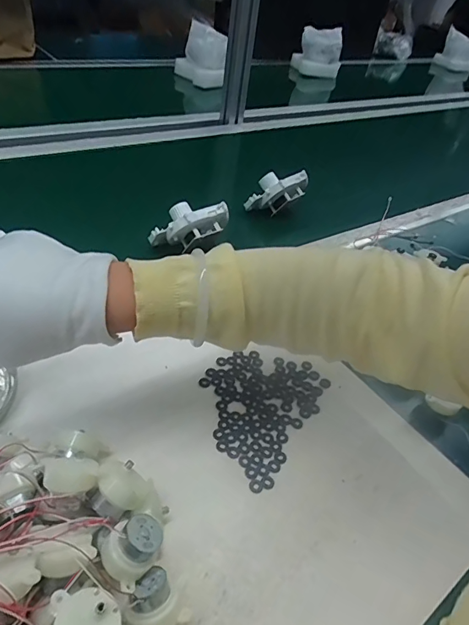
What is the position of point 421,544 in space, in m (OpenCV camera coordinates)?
(0.141, 0.176, 0.321)

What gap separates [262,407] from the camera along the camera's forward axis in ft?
1.29

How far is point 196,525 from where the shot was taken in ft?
1.02

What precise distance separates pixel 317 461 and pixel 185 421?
4.67 inches

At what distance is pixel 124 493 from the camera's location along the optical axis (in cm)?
26.9

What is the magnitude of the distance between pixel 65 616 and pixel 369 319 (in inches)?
9.78

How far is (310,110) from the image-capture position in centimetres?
118.5

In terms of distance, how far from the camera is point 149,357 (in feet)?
1.38

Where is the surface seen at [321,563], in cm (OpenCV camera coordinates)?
(6.2, 17.9, 30.2)

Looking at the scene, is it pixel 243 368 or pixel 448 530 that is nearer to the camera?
pixel 448 530

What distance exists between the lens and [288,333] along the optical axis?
1.034ft

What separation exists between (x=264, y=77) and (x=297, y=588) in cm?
141.1

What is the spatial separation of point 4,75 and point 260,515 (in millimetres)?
1179

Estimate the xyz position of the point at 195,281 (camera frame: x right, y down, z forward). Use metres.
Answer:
(-0.026, -0.021, 0.285)

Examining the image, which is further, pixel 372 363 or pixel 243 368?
pixel 243 368

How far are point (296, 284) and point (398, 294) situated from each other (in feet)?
0.23

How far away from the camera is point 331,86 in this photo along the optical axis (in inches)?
51.04

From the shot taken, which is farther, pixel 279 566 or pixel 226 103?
pixel 226 103

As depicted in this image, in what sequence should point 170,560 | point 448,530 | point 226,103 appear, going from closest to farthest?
point 170,560 → point 448,530 → point 226,103

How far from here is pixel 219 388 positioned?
0.40 meters

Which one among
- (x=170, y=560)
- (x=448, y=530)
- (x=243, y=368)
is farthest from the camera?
(x=243, y=368)

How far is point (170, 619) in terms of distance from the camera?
0.814ft

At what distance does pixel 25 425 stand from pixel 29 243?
148mm
